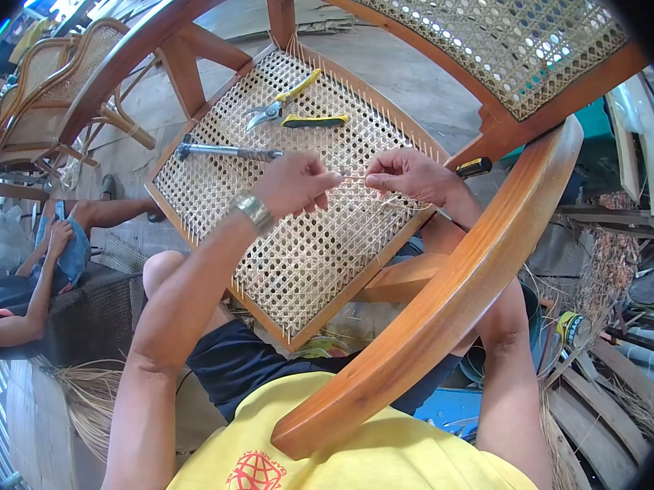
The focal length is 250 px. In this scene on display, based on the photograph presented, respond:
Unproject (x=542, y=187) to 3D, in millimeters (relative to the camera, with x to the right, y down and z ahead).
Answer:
(198, -56, 162)

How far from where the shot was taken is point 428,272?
0.801 ft

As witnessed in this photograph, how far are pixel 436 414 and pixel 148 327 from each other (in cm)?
72.9

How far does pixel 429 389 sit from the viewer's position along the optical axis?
39.1 centimetres

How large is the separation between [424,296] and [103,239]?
144.0 cm

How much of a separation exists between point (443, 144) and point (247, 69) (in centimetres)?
76.5

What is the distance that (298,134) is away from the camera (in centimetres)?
43.1

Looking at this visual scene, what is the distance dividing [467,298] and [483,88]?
0.257 metres

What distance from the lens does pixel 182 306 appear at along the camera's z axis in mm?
238

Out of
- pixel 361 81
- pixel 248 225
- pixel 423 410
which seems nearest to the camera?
pixel 248 225

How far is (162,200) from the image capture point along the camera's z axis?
449 millimetres

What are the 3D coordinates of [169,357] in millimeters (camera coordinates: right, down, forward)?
(-178, 127, 224)

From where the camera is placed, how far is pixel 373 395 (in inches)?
6.72

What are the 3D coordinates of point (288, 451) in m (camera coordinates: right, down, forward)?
(-0.034, 0.193, 0.175)

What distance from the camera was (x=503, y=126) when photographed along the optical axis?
24.2 centimetres

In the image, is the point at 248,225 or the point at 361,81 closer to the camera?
the point at 248,225

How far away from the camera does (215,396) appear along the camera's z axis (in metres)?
0.403

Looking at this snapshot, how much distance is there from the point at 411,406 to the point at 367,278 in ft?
0.913

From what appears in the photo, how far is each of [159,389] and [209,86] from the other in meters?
1.157

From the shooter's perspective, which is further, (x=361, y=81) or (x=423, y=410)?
(x=423, y=410)

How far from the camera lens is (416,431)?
0.214 metres

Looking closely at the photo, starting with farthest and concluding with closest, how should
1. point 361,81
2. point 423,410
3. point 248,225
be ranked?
point 423,410
point 361,81
point 248,225
